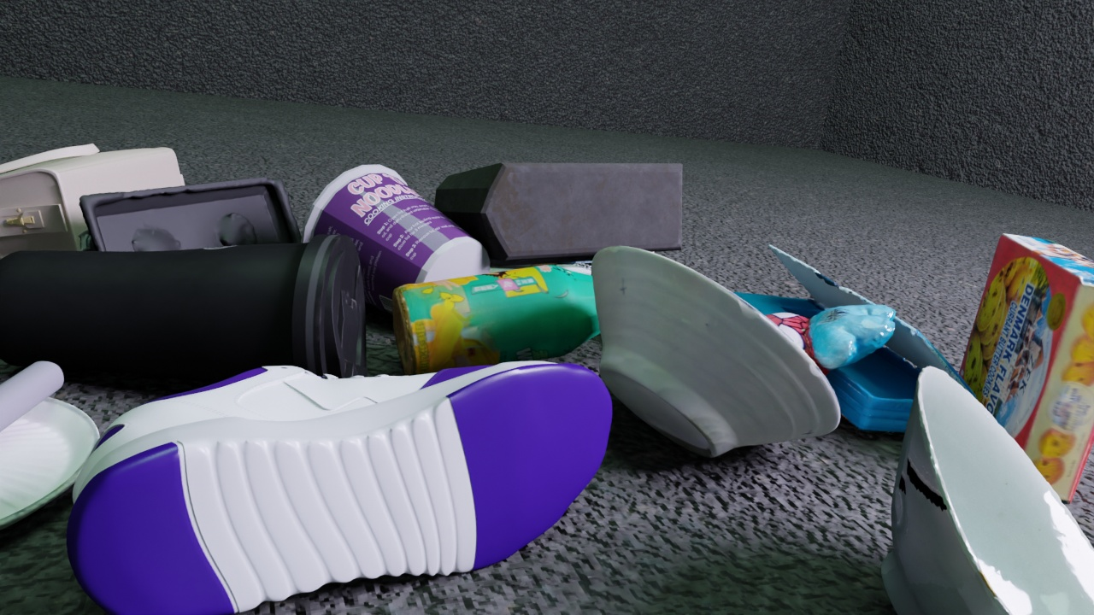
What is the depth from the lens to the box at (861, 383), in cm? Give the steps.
Opposite edges: (769, 245), (910, 408)
Physical size across the view ≈ 17.9 cm
Size in the image = √((910 − 769)² + (408 − 245)²) = 216 px
Focal length ≈ 780 px
Depth = focal length × physical size / size in the image = 780 × 17.9 / 216 = 64.6 cm
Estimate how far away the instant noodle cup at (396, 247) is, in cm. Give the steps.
Opposite edges: (343, 172), (468, 276)
Physical size across the view ≈ 13.8 cm
Size in the image = √((468 − 343)² + (276 − 172)²) = 163 px
Depth = focal length × physical size / size in the image = 780 × 13.8 / 163 = 66.0 cm
